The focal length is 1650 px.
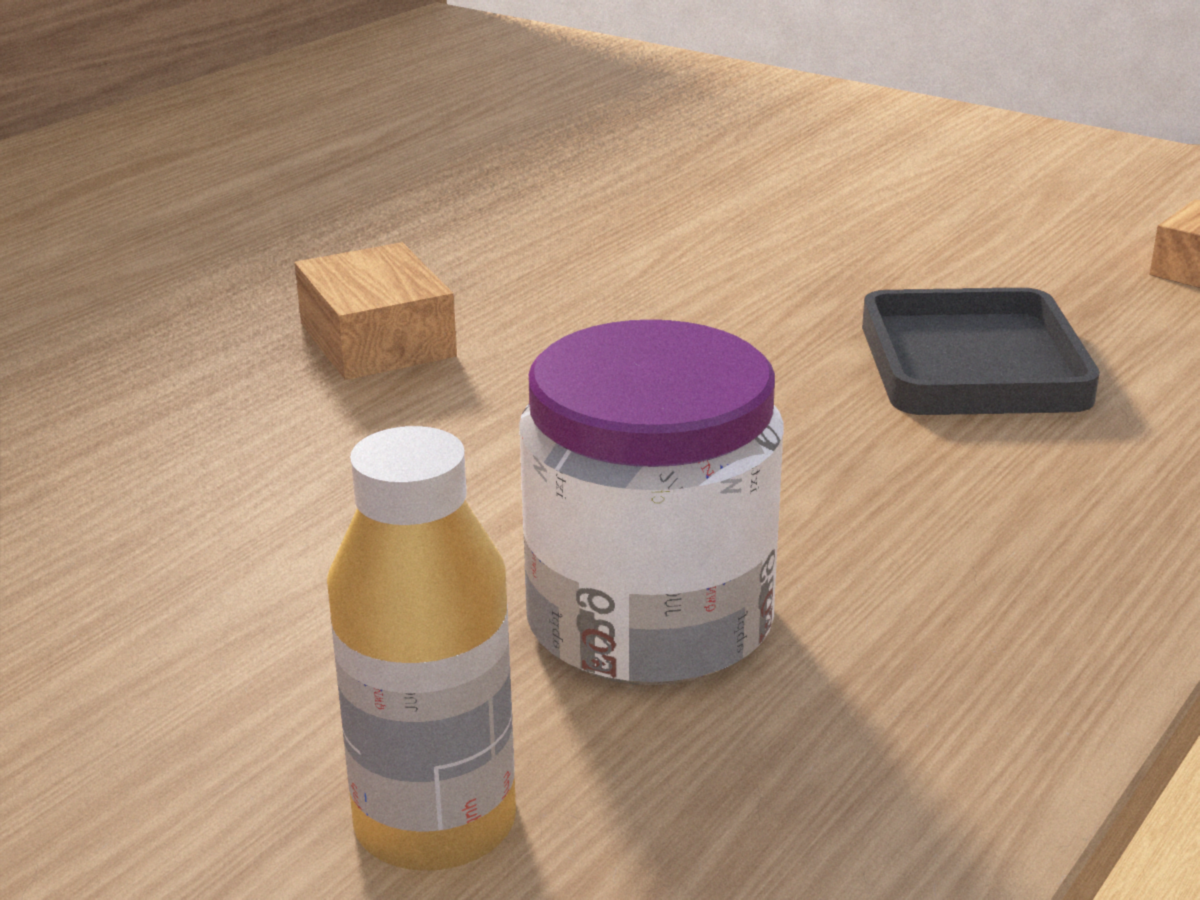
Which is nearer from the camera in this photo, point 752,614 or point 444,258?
point 752,614

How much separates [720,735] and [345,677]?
13.5cm

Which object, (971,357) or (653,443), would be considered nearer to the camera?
(653,443)

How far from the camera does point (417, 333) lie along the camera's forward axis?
0.758 m

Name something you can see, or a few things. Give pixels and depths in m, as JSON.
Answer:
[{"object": "bottle", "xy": [422, 657], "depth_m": 0.441}, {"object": "tray", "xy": [977, 352], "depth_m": 0.765}]

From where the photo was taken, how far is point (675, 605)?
1.740 feet

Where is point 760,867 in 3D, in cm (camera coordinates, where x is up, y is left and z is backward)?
(-12.1, -4.6, -47.8)

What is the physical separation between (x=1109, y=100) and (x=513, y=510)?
3.377 meters

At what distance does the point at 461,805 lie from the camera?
0.469 metres

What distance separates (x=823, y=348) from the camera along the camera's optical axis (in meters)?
0.777

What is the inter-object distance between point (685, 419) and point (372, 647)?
12.5 cm

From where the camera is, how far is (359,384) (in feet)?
2.455

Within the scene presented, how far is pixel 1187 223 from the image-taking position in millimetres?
836

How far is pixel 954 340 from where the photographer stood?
2.546 feet

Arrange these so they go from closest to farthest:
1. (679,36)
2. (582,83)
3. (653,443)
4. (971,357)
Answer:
(653,443) < (971,357) < (582,83) < (679,36)

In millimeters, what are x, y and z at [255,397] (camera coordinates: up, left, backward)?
(23, 154, -738)

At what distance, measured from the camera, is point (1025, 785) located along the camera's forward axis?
1.665 ft

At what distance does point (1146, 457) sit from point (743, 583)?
0.234m
